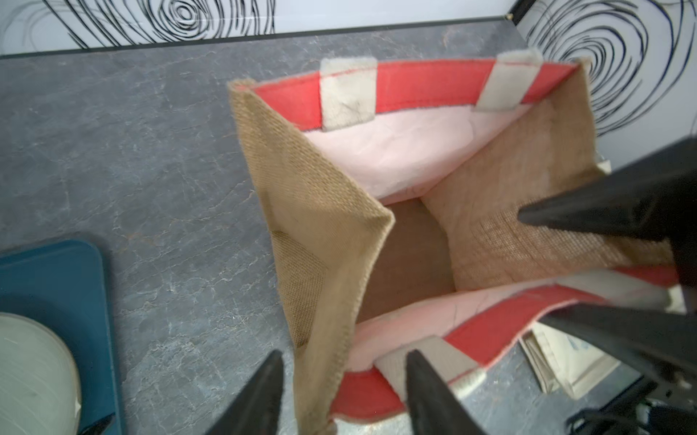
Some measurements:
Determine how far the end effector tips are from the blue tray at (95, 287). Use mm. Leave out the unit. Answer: 336
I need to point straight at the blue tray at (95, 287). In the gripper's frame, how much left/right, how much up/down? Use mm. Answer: left 283; down 100
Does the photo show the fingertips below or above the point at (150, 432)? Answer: above
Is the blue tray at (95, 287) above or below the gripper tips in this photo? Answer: above
